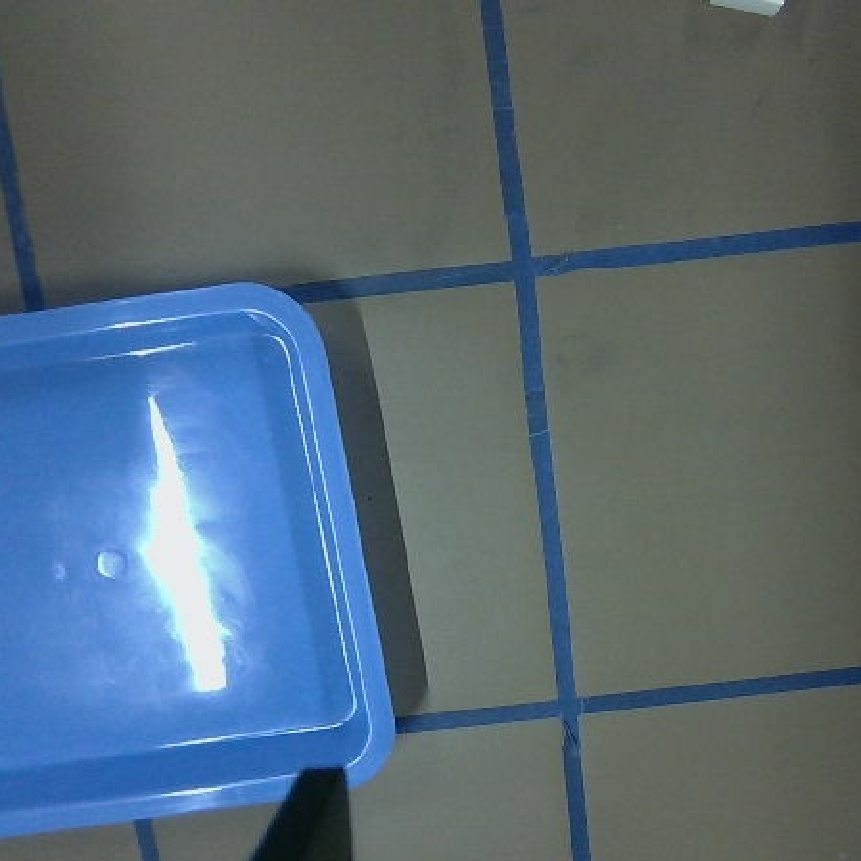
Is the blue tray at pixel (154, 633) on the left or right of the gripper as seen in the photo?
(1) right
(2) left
(2) left
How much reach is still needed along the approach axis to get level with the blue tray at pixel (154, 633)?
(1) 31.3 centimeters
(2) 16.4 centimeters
(1) 31.3 centimeters
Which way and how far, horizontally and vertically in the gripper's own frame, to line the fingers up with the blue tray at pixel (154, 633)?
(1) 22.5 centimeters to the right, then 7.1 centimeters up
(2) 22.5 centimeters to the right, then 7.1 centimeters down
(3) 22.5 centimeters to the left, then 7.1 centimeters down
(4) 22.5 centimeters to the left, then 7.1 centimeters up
(3) 22.5 centimeters to the left, then 7.1 centimeters down
